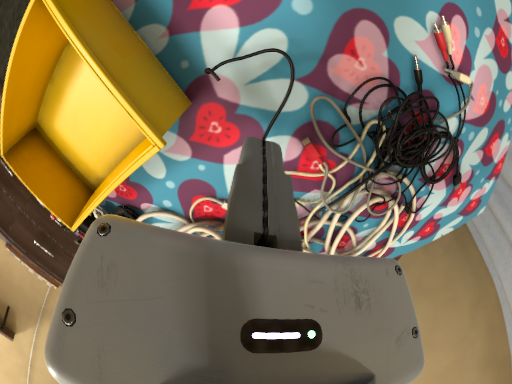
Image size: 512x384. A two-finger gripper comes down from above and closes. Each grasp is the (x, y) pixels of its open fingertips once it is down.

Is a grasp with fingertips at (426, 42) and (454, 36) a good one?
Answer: Yes

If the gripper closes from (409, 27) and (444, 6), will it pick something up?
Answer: No

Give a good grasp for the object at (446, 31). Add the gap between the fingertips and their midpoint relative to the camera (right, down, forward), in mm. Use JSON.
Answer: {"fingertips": [[436, 77], [459, 49]], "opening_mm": 49, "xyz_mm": [179, -120, 90]}

